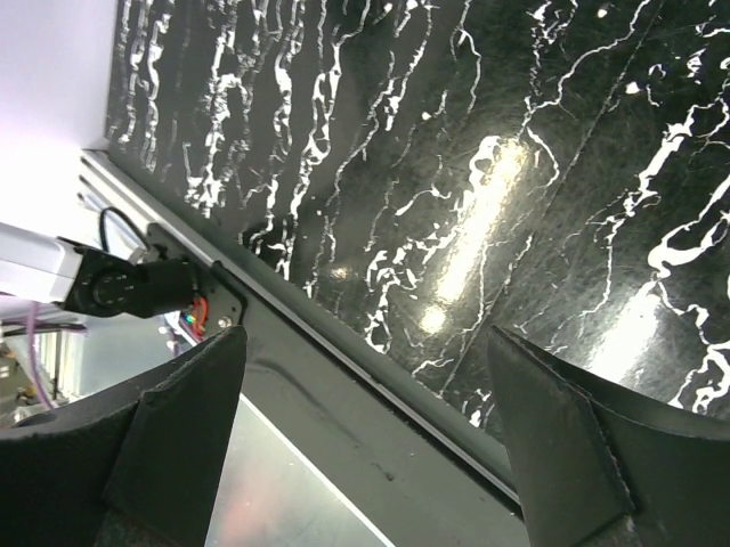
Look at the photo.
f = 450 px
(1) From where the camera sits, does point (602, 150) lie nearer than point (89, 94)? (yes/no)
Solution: yes
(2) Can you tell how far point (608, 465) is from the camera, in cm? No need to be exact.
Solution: 7
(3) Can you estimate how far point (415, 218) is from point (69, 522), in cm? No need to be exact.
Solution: 31
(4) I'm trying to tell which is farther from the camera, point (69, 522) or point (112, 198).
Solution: point (112, 198)
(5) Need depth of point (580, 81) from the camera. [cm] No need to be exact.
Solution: 27
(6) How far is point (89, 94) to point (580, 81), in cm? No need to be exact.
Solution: 65
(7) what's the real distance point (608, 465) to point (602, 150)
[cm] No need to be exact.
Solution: 25
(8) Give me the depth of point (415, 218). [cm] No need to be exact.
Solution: 36
